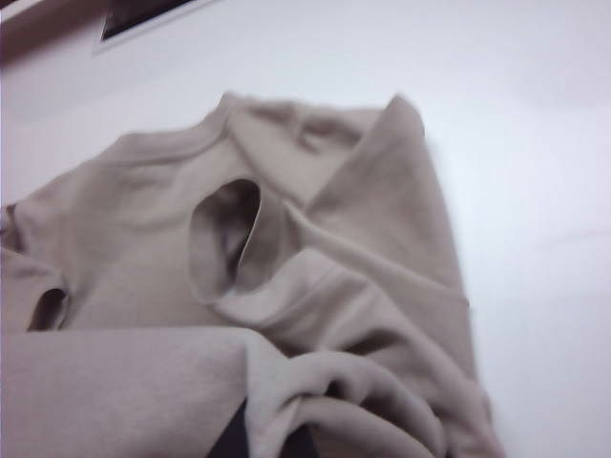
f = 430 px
Q1. Roughly how much farther back than the spot at 489,330 is the spot at 112,26?
A1. Around 27.9 cm

Q2. Measure the collar located at 172,148 to the spot at 450,72, straight line.
A2. Around 23.2 cm

Q3. Under 20 cm from the camera, the collar located at 172,148?
A3. No

Q4. Estimate the real-world distance between the spot at 76,124 and the spot at 489,330.
A4. Around 45.4 cm

Q5. What is the distance between the camera and the spot at 76,124?
A5. Around 47.0 cm

